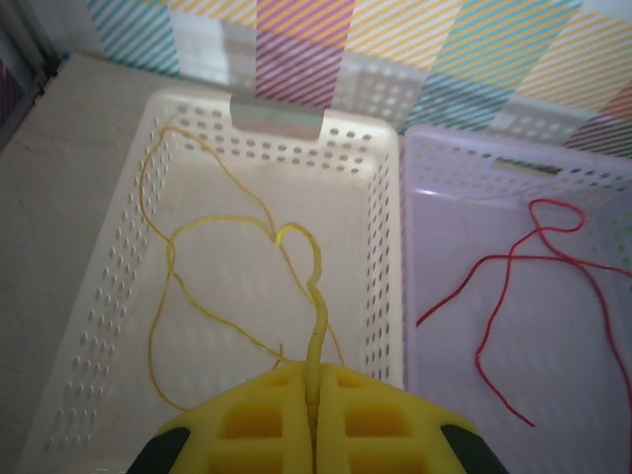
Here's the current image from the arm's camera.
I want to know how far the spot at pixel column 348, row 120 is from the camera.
33.1 cm.
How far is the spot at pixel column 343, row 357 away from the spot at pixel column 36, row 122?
37.7 cm.
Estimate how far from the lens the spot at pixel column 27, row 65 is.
43.3 cm.
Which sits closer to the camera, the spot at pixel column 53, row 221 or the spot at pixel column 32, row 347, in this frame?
The spot at pixel column 32, row 347.
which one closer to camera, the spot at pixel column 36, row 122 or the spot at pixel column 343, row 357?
The spot at pixel column 343, row 357.
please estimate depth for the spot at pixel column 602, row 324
36.9 cm.
